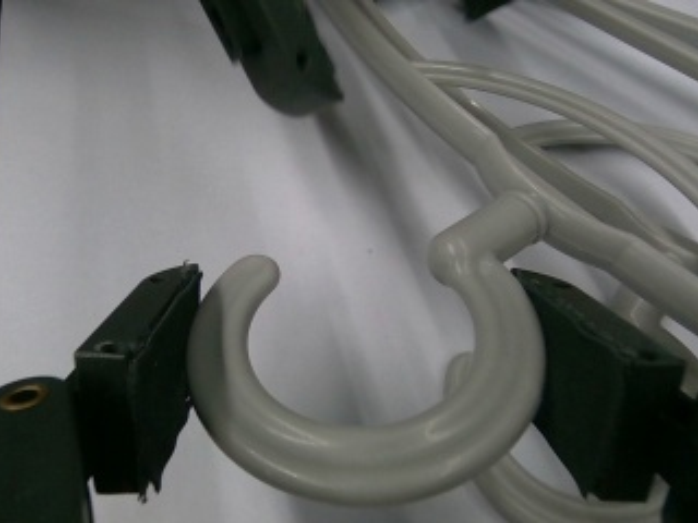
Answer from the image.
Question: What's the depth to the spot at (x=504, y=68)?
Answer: 19.8 cm from the camera.

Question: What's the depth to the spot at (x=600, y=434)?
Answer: 7.0 cm from the camera.

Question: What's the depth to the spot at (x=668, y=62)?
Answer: 19.6 cm from the camera.

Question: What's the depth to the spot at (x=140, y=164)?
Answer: 17.8 cm from the camera.

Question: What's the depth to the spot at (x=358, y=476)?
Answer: 6.5 cm from the camera.

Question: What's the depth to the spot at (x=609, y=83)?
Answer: 19.3 cm from the camera.

